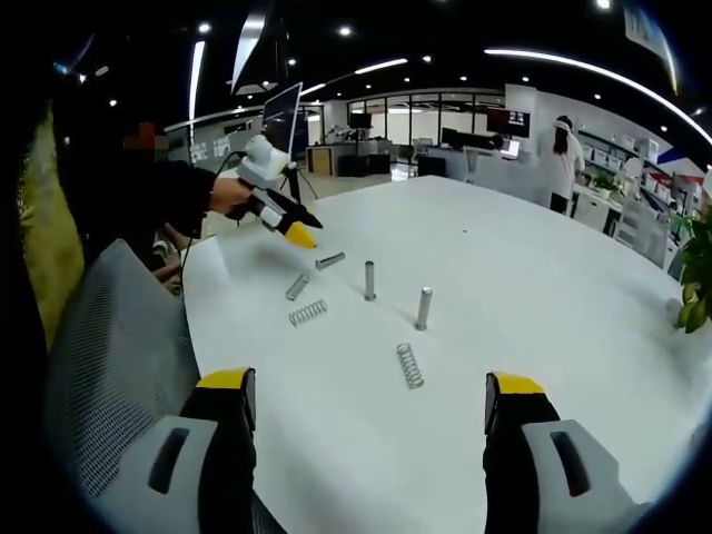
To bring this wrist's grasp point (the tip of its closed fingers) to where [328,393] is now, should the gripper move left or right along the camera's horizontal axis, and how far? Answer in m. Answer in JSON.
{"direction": "left", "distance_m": 0.041}

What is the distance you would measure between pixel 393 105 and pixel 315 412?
7.001 metres

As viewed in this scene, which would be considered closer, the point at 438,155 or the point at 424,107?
the point at 438,155

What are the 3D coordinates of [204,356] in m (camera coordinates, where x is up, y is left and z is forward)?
(-0.110, 0.211, 0.240)

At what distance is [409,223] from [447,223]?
0.102 m

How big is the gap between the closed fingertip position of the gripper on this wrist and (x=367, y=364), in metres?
0.125

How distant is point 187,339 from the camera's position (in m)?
0.281

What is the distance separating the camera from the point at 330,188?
406.5 centimetres

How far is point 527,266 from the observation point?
1.311 ft

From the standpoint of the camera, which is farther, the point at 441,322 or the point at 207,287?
the point at 207,287

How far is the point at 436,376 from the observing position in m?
0.225

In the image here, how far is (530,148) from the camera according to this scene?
296.1cm

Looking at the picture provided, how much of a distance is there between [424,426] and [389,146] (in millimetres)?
6036

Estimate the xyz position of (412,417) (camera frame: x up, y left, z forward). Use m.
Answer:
(-0.136, -0.043, 0.188)

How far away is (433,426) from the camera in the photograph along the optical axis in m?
0.178

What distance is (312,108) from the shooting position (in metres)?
5.294

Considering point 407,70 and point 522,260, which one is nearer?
point 522,260

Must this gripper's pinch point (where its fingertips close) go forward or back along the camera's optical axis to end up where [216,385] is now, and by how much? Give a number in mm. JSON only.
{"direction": "back", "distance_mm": 63}

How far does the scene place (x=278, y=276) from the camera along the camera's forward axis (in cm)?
39.2

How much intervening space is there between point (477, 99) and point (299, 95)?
6.387m

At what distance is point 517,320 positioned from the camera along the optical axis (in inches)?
11.08

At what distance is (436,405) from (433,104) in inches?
270.23

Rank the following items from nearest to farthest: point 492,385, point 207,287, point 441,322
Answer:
point 492,385 < point 441,322 < point 207,287

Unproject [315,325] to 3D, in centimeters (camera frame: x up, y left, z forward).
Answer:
(-6.9, 6.5, 29.6)

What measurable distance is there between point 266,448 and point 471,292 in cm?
34.1

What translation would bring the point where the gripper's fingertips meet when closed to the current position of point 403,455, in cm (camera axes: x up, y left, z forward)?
(-9.6, -2.8, 3.1)

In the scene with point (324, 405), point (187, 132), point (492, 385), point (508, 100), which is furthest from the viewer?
point (187, 132)
